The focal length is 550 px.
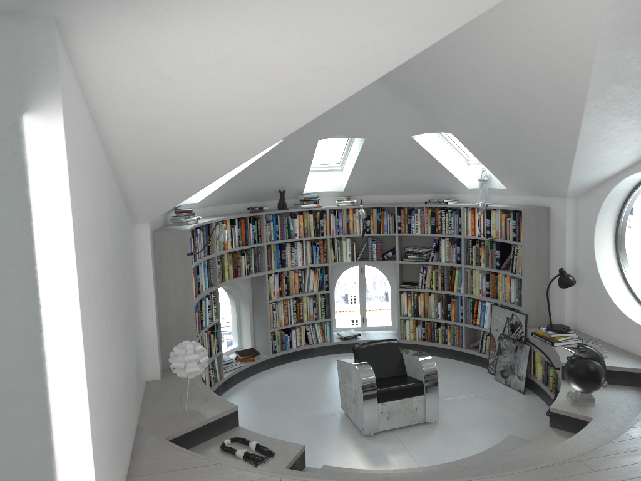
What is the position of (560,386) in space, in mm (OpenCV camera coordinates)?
(2284, 1549, 5279)

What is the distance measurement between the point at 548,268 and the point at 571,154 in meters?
1.97

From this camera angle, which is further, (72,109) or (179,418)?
(179,418)

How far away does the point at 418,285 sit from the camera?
7641mm

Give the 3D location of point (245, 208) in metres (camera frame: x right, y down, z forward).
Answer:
(-0.98, -0.20, 7.29)

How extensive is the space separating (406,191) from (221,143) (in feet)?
14.5

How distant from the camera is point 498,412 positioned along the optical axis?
5.77 meters

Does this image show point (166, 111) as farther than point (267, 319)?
No

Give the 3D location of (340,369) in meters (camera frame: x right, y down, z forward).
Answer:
(0.21, 1.54, 5.88)

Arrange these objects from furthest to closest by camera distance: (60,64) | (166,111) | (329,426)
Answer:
1. (329,426)
2. (166,111)
3. (60,64)

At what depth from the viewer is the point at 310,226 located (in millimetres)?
7476

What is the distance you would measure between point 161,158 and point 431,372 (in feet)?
11.1

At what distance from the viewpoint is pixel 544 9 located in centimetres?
308

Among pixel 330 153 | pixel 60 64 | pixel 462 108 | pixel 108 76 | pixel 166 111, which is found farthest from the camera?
pixel 330 153

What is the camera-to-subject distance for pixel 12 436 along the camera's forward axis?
8.13 feet

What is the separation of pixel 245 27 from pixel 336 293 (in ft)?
101

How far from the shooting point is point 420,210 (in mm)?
7391

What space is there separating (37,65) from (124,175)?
168 centimetres

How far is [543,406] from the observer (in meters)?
5.88

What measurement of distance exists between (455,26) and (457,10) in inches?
5.0

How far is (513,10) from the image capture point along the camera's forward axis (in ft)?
10.6

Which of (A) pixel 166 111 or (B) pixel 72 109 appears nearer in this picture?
(B) pixel 72 109

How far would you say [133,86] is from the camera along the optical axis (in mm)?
2927
